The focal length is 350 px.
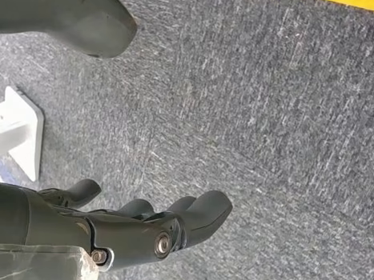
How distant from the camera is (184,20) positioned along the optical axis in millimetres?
786

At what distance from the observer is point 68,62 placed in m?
1.11

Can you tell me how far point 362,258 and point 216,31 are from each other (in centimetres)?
50.8

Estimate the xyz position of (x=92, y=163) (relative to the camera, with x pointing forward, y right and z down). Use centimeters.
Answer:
(113.8, -32.1, 8.0)

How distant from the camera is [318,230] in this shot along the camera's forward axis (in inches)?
27.79

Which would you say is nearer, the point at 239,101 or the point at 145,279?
the point at 239,101

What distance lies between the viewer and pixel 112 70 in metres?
0.98

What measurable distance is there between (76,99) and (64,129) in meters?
0.15

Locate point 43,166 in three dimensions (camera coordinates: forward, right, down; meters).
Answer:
(1.368, -0.596, 0.113)

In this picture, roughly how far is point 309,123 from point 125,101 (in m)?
0.51

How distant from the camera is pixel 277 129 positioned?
0.71 m

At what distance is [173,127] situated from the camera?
87.5 centimetres

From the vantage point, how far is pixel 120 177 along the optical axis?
1058mm

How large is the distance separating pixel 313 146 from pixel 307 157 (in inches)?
0.95

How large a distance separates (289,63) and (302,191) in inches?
9.62

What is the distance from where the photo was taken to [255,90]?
72.0 centimetres

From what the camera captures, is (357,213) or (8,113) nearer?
(357,213)

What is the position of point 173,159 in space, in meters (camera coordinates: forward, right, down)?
(0.901, -0.039, 0.050)

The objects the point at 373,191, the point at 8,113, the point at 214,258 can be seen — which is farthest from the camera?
the point at 8,113

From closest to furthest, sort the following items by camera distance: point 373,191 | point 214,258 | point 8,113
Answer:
point 373,191 → point 214,258 → point 8,113

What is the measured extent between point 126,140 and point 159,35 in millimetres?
325

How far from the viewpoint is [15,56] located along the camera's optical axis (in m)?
1.34
